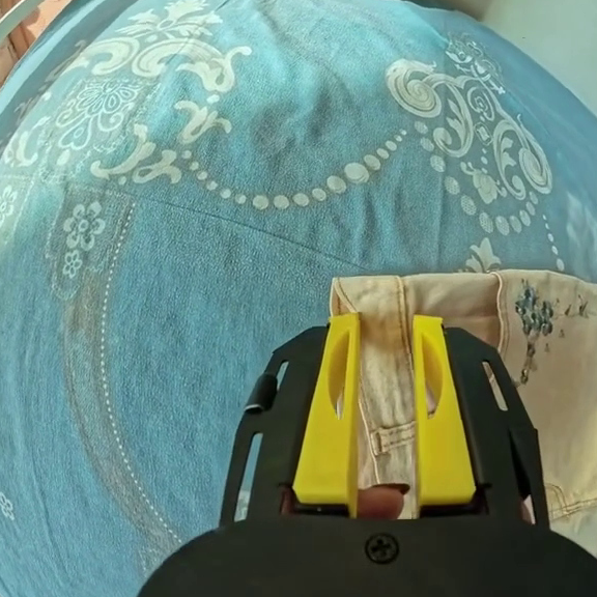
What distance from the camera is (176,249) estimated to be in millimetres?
236

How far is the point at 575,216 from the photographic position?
31.2 cm

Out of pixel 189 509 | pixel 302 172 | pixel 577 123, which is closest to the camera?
pixel 189 509

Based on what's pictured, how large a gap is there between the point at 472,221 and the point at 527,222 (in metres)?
0.102

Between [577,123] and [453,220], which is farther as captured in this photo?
[577,123]

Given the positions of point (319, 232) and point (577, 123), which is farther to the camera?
point (577, 123)

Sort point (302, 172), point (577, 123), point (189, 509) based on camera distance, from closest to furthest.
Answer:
point (189, 509), point (302, 172), point (577, 123)

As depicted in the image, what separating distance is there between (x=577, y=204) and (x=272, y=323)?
50.7cm

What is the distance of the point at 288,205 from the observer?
253mm

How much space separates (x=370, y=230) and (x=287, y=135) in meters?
0.125

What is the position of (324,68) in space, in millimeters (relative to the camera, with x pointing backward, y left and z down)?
(-290, -12, -269)

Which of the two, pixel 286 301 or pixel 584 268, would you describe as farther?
pixel 584 268

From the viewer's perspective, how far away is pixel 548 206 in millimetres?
304

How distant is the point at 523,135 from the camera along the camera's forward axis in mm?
324

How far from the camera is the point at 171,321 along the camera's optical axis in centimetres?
22.6

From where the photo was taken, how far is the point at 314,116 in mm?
275

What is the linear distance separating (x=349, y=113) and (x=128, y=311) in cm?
28.2

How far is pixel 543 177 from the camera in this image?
31.3cm

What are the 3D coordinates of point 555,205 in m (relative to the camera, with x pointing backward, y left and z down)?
(-0.307, -0.363, -0.154)

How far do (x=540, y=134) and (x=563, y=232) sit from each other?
0.188m

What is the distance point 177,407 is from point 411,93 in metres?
0.416

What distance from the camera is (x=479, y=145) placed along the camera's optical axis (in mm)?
302

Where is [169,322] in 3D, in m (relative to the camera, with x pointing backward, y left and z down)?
(-0.225, 0.103, 0.017)
